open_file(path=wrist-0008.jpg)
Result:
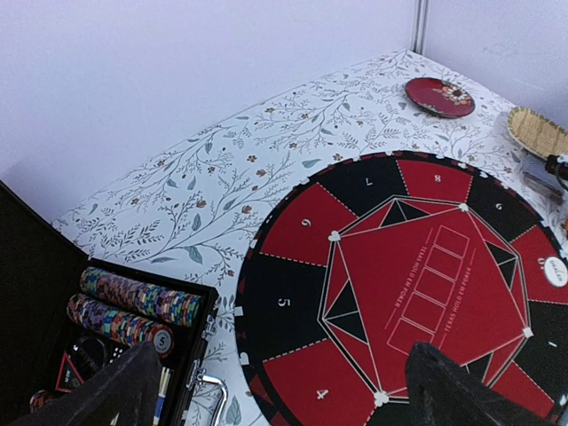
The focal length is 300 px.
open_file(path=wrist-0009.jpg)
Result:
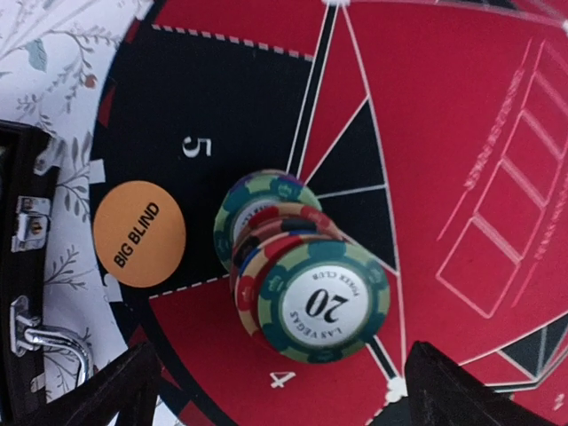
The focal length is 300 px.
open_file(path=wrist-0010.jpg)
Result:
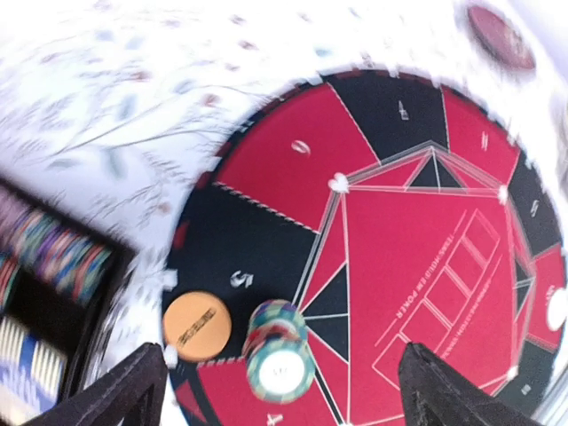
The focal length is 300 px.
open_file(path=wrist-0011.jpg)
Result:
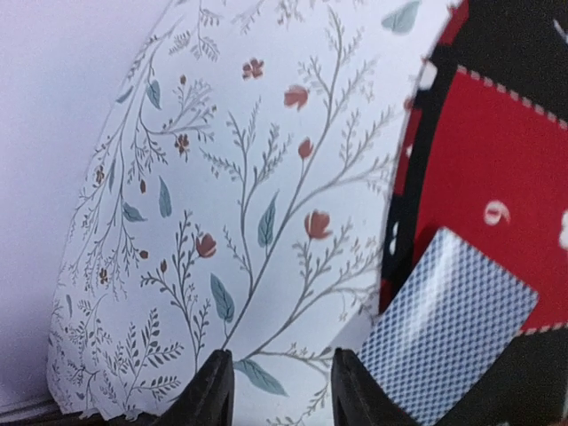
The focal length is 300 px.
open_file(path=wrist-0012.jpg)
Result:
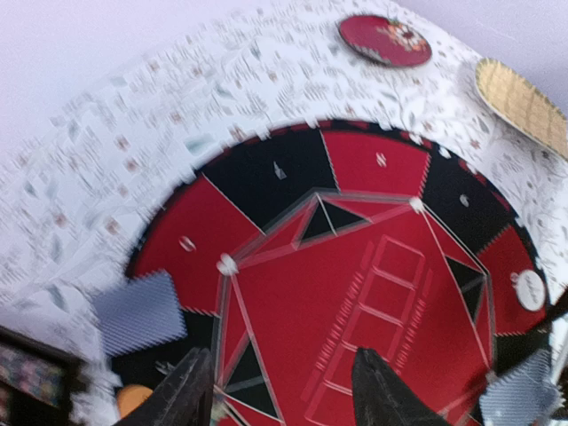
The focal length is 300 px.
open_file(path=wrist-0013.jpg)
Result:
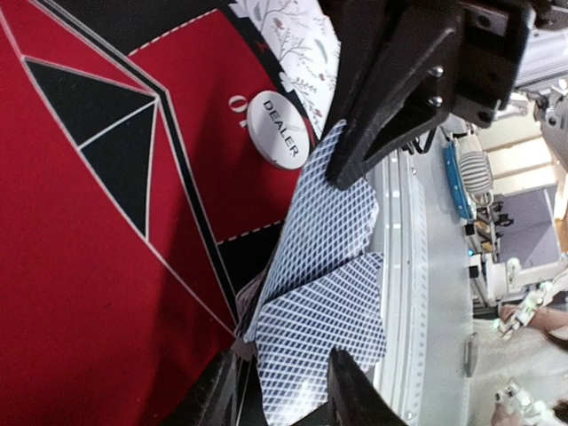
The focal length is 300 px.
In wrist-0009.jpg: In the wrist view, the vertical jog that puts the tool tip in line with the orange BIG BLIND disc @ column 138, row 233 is 0.023 m up.
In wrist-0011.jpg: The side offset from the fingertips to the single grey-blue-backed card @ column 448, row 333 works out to 0.077 m to the right.
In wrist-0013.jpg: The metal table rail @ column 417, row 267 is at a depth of 0.300 m.
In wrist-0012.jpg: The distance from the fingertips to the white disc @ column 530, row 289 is 0.331 m.
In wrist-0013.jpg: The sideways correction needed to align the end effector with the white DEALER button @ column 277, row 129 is 0.003 m to the left.
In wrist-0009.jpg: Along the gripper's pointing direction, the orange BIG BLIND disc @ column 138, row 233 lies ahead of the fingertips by 0.046 m.
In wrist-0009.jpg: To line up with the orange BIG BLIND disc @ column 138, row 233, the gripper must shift left.
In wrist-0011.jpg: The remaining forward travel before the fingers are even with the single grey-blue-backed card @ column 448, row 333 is 0.020 m.
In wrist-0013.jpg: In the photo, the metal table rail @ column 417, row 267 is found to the right of the gripper.
